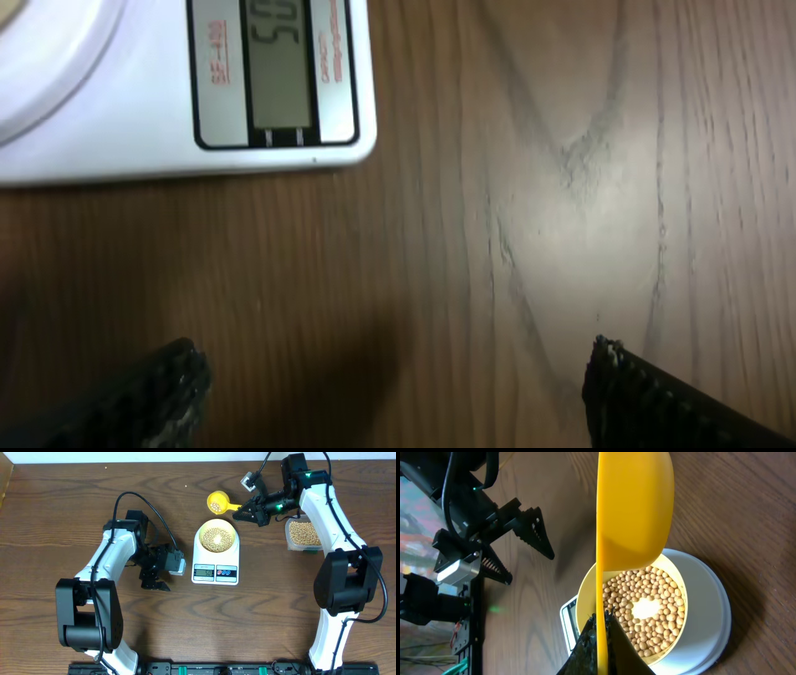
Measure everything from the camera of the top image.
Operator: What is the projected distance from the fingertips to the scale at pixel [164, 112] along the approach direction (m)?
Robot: Approximately 0.066 metres.
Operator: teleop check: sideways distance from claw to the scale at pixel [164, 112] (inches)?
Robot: Something like 3.1 inches to the left.
